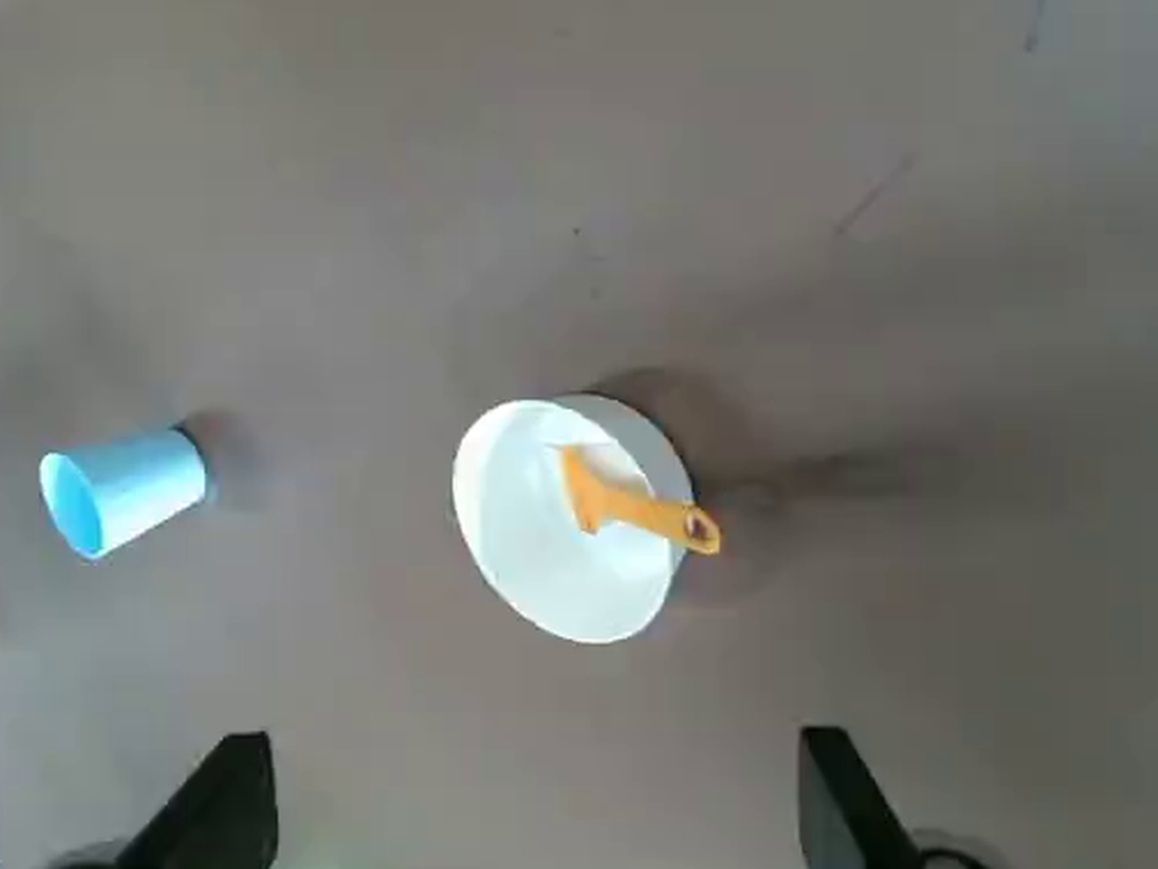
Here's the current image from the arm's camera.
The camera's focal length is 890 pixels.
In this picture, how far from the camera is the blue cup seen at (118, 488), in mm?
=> about 576 millimetres
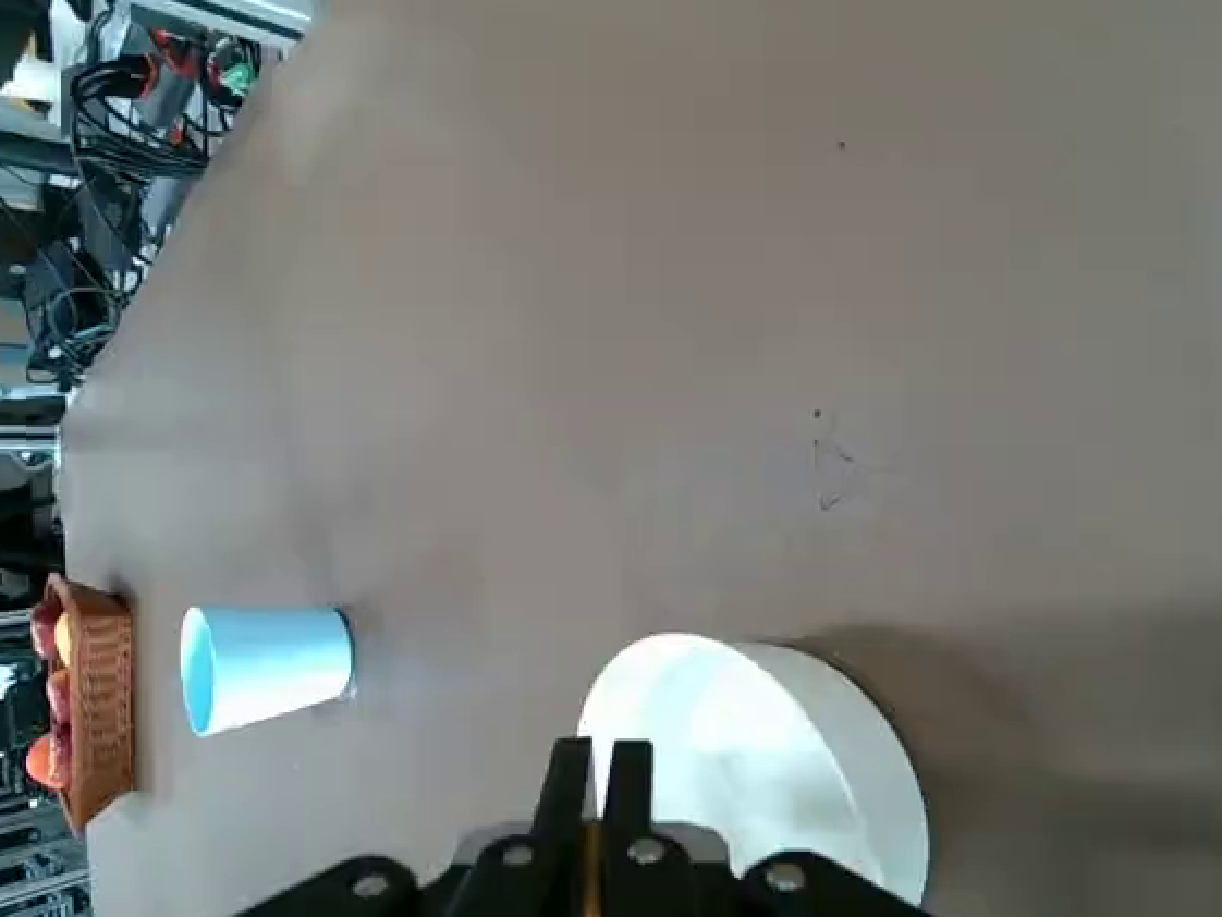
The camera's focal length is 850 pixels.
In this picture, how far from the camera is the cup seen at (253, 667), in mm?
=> about 479 millimetres
